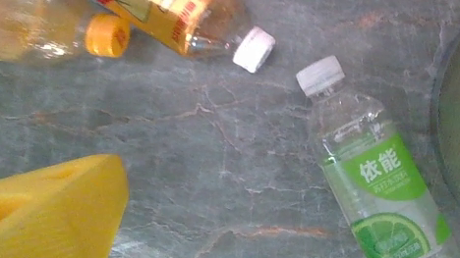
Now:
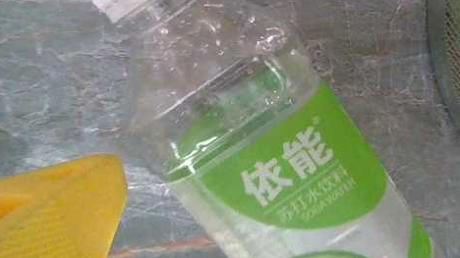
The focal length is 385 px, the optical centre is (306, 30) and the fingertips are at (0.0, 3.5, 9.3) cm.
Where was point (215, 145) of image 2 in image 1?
[350, 149]
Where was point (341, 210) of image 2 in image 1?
[402, 193]
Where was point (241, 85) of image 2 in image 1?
[363, 126]
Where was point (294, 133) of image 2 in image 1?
[384, 150]
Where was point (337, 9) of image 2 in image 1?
[404, 106]
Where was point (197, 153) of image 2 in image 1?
[341, 152]
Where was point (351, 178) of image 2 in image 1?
[408, 177]
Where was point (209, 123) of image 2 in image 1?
[348, 140]
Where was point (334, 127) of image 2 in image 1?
[402, 151]
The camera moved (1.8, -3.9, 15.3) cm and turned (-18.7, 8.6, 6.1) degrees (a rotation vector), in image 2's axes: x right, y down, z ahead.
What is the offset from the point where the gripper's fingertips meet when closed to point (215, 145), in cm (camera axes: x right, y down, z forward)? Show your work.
Same point in image 1: (350, 149)
Lens distortion: small
With the camera's turn undone = (350, 149) rotated by (18.7, -8.6, -6.1) degrees = (296, 17)
Shift in y = 17 − 145 = -128 px
Pixels from centre = 17 − 30 = -13 px
Depth = (focal length × move down − pixels from centre × move ahead) / shift = (385 × (-3.9) − (-13) × 15.3) / (-128) = (-1501.5 − (-198.9)) / (-128) = -1302.6 / (-128) = 10.2 cm
Right of the camera = (x − centre x) × depth / focal length = (215 − 306) × 10.2 / 385 = -2.4 cm
Down from the camera = (y − centre y) × depth / focal length = (145 − 30) × 10.2 / 385 = 3.0 cm
Offset = (right, down, depth) − fingertips = (-2.4, 3.0, 10.2) − (0.0, 3.5, 9.3) = (-2.4, -0.5, 0.9) cm
Between the fingers? maybe
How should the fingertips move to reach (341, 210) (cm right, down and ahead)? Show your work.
Same point in image 1: (402, 193)
Lens distortion: small
With the camera's turn undone = (402, 193) rotated by (18.7, -8.6, -6.1) degrees = (346, 49)
Shift in y = 49 − 210 = -161 px
Pixels from centre = 49 − 30 = 19 px
Depth = (focal length × move down − pixels from centre × move ahead) / shift = (385 × (-3.9) − 19 × 15.3) / (-161) = (-1501.5 − 290.7) / (-161) = -1792.2 / (-161) = 11.1 cm
Right of the camera = (x − centre x) × depth / focal length = (341 − 306) × 11.1 / 385 = 1.0 cm
Down from the camera = (y − centre y) × depth / focal length = (210 − 30) × 11.1 / 385 = 5.2 cm
Offset = (right, down, depth) − fingertips = (1.0, 5.2, 11.1) − (0.0, 3.5, 9.3) = (1.0, 1.7, 1.8) cm
Between the fingers? no
